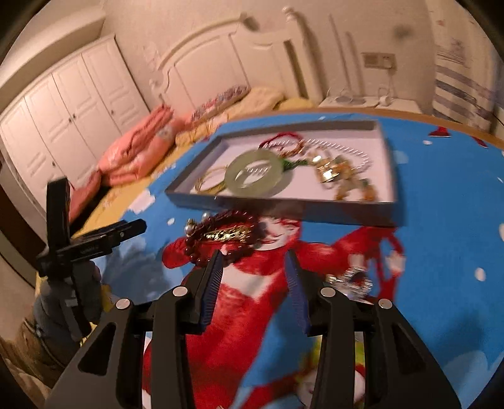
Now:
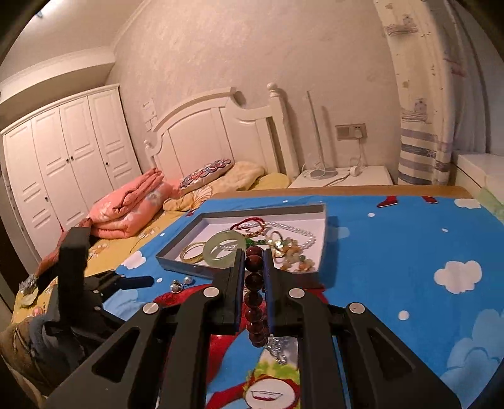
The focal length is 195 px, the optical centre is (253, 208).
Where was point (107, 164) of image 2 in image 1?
[112, 112]
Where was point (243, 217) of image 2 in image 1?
[273, 133]
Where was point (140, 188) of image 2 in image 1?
[149, 126]
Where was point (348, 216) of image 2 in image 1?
[401, 140]
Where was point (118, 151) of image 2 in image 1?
[123, 97]
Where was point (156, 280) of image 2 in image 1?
[165, 222]
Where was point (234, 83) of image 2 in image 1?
[244, 9]
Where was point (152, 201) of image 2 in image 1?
[163, 137]
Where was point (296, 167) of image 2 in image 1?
[319, 92]
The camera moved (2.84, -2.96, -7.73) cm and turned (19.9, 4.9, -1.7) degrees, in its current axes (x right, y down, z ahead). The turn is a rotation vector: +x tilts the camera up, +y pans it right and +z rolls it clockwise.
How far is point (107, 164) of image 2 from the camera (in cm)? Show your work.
In image 1: (112, 112)
Lens distortion: too large to triangulate
Estimated depth: about 177.4 cm
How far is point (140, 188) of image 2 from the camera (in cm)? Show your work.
In image 1: (149, 126)
Lens distortion: too large to triangulate
Estimated depth: about 114.0 cm
